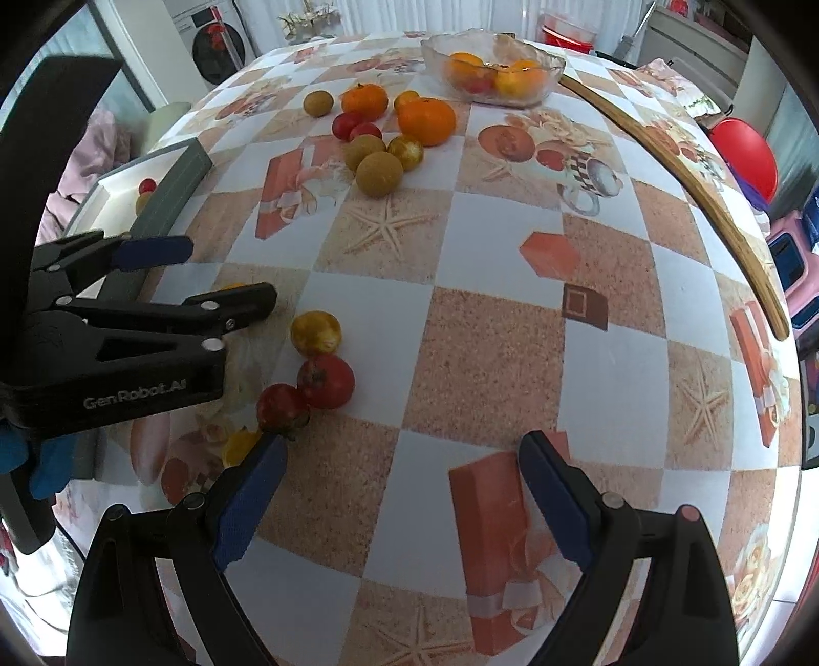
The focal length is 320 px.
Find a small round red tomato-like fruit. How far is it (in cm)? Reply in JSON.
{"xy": [325, 380], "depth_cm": 11.4}
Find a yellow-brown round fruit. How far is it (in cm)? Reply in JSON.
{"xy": [379, 174], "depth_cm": 15.1}
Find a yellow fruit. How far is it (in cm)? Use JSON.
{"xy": [365, 144], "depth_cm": 15.8}
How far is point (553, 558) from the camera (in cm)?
9.7
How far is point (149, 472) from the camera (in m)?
0.12
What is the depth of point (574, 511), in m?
0.07
